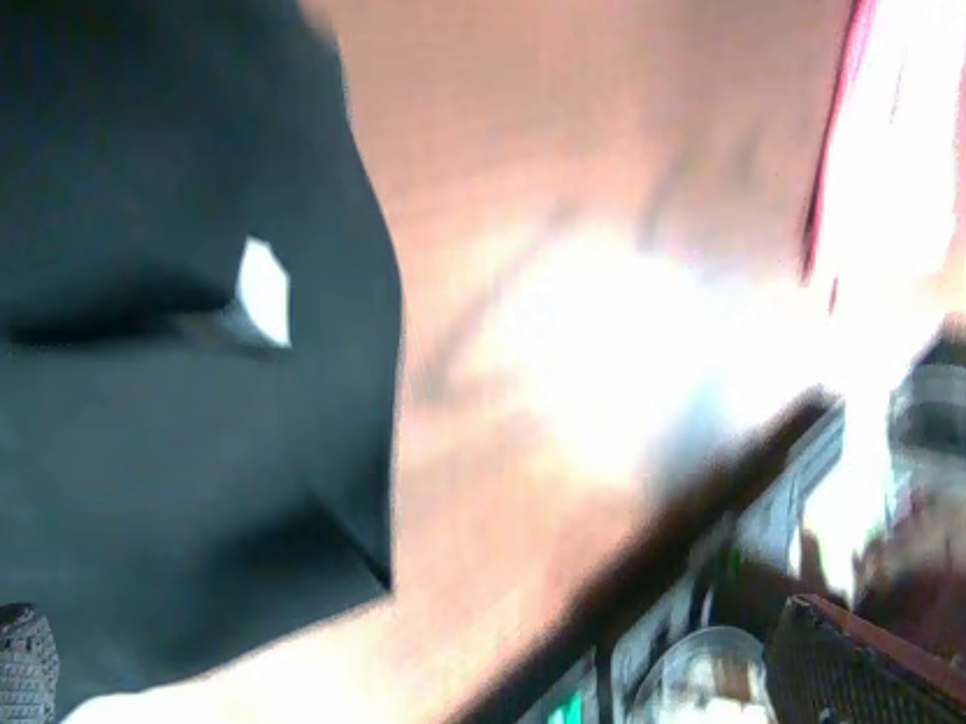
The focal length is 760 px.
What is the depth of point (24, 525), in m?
0.183
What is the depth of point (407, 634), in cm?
29.1
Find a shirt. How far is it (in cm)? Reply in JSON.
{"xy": [12, 302], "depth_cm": 17.0}
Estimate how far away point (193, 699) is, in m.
0.229
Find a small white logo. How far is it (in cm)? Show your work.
Pixel: (261, 291)
Endpoints: (255, 237), (255, 344)
Size in the image = 344 - 237 = 107 px
True size ≈ 3.0 cm
Depth = focal length × true size / size in the image = 760 × 3.0 / 107 = 21.3 cm
